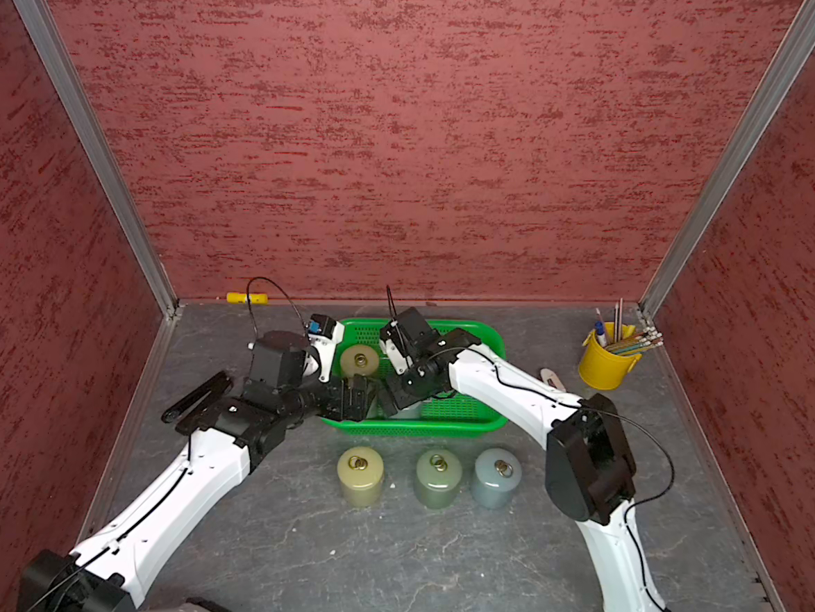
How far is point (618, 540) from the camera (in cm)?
60.1
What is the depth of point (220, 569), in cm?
84.1
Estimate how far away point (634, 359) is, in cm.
101.0
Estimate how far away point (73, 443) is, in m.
0.903
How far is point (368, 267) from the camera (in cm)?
118.7
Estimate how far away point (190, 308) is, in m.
1.235
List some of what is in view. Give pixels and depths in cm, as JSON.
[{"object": "green tea canister", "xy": [439, 472], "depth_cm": 86.0}, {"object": "grey-blue tea canister", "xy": [498, 474], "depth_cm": 85.5}, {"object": "black tongs tool", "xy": [198, 400], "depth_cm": 102.6}, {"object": "blue pen in cup", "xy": [600, 329], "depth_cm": 102.9}, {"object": "yellow pen cup", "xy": [603, 369], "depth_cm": 103.8}]
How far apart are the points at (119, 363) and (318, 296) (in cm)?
47.0
